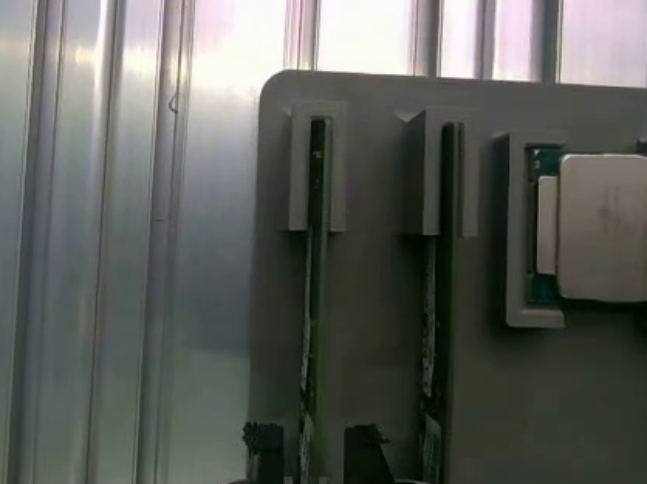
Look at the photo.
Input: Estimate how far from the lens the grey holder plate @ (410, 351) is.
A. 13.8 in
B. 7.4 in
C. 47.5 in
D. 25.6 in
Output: B
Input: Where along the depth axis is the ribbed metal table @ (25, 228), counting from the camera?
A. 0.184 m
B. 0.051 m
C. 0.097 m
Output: A
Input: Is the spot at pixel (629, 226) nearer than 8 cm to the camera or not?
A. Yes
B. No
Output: B
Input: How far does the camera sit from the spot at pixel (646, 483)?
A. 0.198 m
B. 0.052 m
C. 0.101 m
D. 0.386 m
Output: A
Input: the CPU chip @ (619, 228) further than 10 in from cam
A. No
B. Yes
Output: A
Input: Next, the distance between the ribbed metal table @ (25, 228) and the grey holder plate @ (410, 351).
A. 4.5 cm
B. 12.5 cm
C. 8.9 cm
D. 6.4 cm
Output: B
